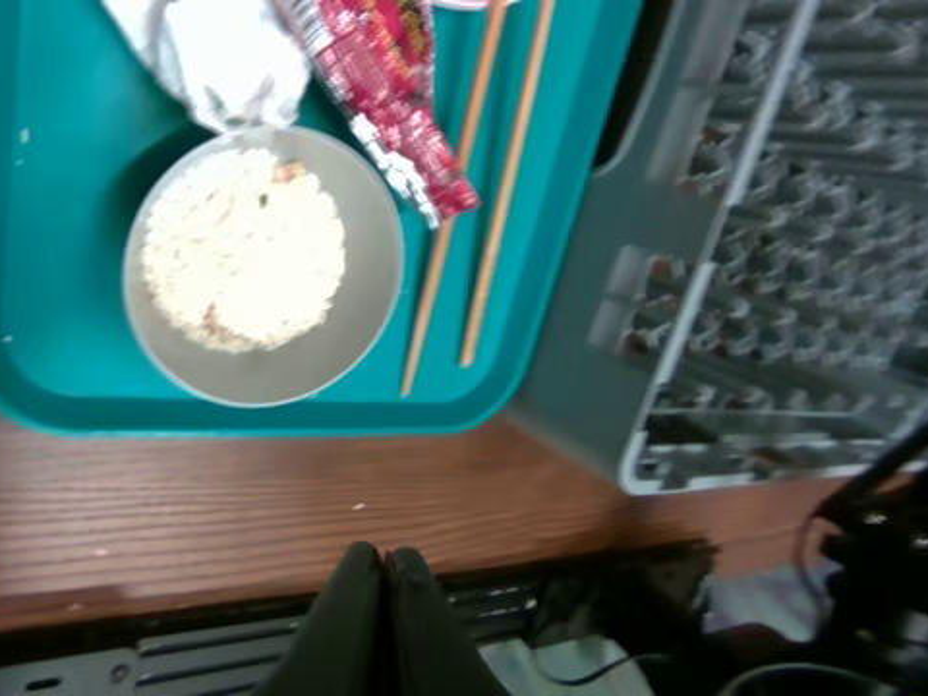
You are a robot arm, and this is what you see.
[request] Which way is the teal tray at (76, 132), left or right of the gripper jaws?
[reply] Left.
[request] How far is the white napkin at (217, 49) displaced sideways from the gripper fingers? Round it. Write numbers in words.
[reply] Six centimetres left.
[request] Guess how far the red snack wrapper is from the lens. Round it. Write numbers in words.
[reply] Twenty-six centimetres.
